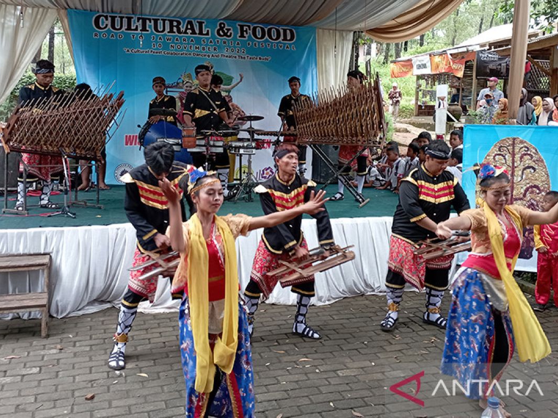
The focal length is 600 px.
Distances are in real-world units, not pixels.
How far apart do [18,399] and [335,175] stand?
5153 mm

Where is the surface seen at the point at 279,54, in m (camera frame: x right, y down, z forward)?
(0.01, -2.71, 10.49)

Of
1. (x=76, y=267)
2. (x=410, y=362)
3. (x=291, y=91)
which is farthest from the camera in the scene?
(x=291, y=91)

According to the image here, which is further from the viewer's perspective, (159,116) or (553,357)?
(159,116)

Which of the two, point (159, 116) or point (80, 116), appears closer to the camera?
point (80, 116)

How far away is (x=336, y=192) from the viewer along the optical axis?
917 centimetres

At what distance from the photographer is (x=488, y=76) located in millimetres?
15984

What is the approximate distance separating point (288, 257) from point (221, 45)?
6198mm

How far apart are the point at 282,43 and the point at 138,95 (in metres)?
2.66

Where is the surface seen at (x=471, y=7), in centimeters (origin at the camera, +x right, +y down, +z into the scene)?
(1171, -1227, 3624)

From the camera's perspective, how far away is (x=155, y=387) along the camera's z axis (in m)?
4.22

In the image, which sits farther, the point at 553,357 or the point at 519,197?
the point at 519,197

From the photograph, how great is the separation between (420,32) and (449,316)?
727cm

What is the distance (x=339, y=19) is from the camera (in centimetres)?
1009

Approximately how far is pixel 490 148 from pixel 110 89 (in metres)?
6.07

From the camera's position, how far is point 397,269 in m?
5.37

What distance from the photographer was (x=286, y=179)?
4.89 m

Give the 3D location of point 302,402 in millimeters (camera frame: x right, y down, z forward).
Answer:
(158, 1298, 4021)

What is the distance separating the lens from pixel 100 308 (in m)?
5.96

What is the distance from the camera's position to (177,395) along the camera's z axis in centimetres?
411

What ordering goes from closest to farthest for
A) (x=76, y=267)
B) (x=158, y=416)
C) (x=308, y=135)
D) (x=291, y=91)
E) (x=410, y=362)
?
(x=158, y=416), (x=410, y=362), (x=76, y=267), (x=308, y=135), (x=291, y=91)

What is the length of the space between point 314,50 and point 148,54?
9.54 feet

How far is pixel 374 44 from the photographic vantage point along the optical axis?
3803 cm
